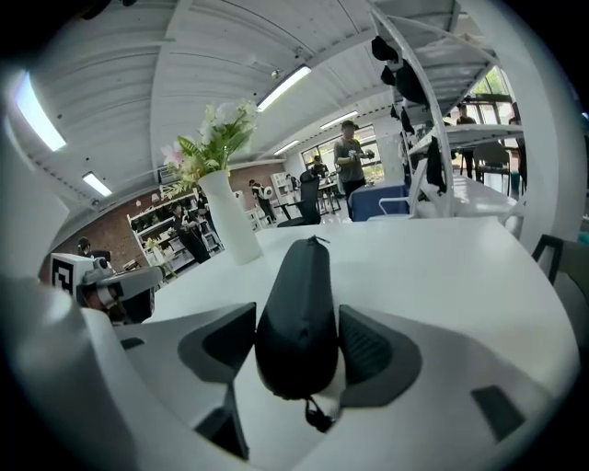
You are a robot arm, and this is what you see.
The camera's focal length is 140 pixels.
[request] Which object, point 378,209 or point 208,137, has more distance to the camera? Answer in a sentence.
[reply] Of point 378,209 and point 208,137, the camera is farther from point 378,209.
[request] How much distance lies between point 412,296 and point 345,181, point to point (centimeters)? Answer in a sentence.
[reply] The 3D distance between point 412,296 and point 345,181 comes to 216.0 cm.
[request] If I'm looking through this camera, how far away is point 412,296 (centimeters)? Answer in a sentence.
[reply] Looking through the camera, point 412,296 is about 12.3 cm away.
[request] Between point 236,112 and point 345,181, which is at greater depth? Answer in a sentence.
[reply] Of point 236,112 and point 345,181, the more remote from the camera is point 345,181.
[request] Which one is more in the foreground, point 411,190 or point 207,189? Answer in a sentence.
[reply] Of point 411,190 and point 207,189, nearest the camera position is point 207,189.
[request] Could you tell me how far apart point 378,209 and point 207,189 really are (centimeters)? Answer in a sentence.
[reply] distance from point 378,209 to point 207,189 is roughly 167.6 cm
